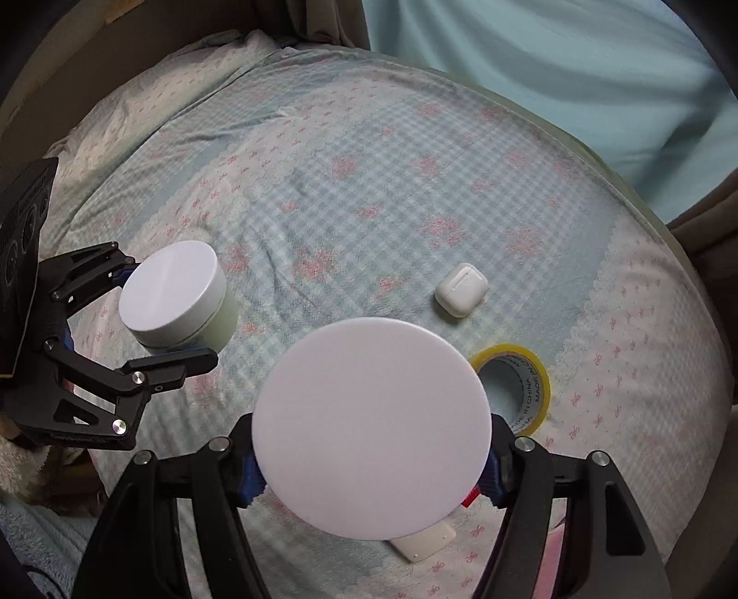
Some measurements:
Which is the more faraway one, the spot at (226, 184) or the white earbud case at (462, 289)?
The spot at (226, 184)
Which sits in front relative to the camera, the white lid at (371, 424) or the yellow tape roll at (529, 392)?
The white lid
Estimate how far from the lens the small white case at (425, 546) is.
Roughly 19.6 cm
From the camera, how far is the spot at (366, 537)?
Roughly 6.0 cm
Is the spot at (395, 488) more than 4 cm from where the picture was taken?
Yes
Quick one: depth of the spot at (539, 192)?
Roughly 28.6 cm
